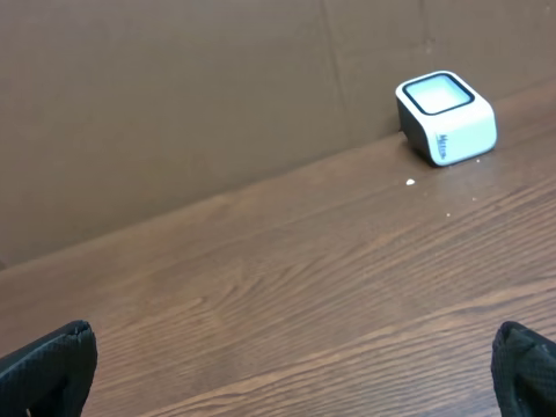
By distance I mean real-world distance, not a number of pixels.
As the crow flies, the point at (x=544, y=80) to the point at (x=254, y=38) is forty-nine centimetres.
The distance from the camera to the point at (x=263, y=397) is twenty-eight centimetres.
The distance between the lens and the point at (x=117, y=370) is thirty-five centimetres.
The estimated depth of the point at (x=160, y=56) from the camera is fifty-four centimetres.
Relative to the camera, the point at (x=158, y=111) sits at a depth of fifty-eight centimetres.
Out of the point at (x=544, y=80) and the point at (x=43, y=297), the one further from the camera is the point at (x=544, y=80).
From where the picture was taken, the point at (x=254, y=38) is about fifty-four centimetres away.
